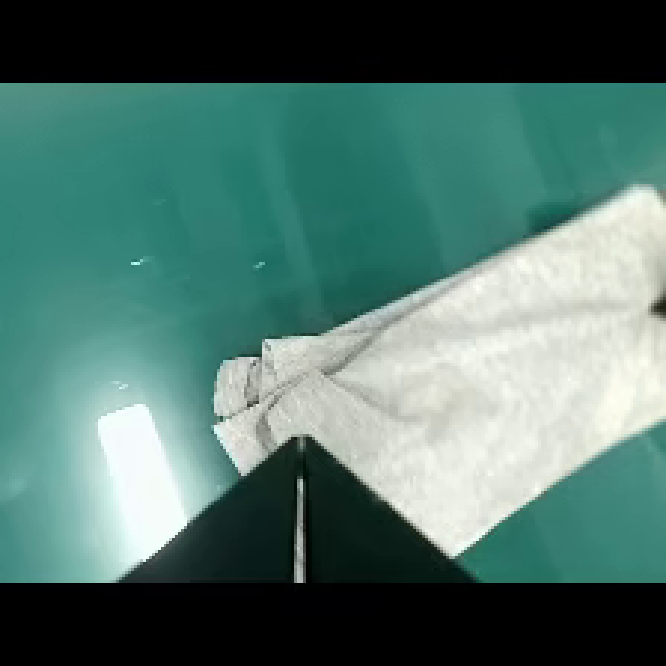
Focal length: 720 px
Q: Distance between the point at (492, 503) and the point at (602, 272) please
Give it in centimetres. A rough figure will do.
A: 17 cm
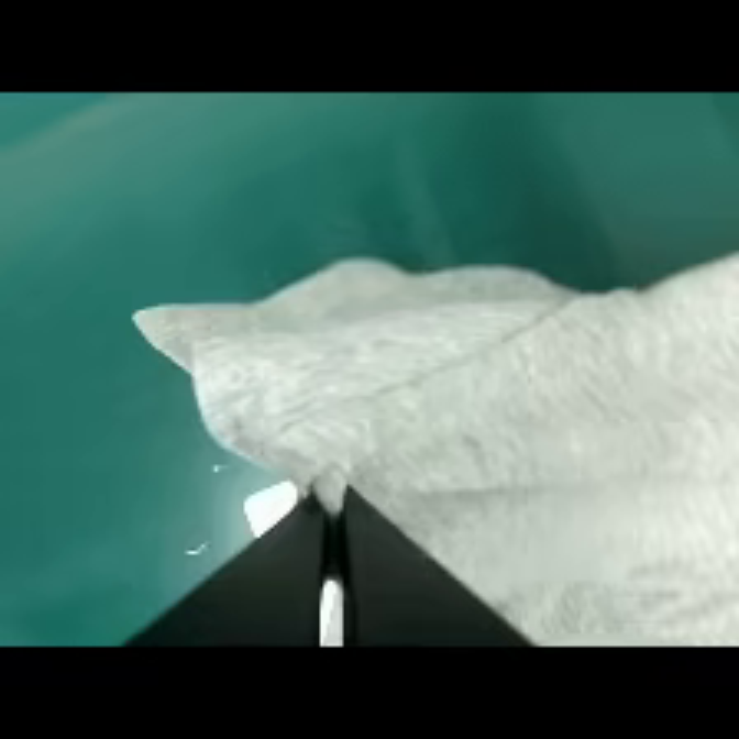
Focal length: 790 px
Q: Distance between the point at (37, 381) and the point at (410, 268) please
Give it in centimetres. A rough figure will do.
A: 19 cm
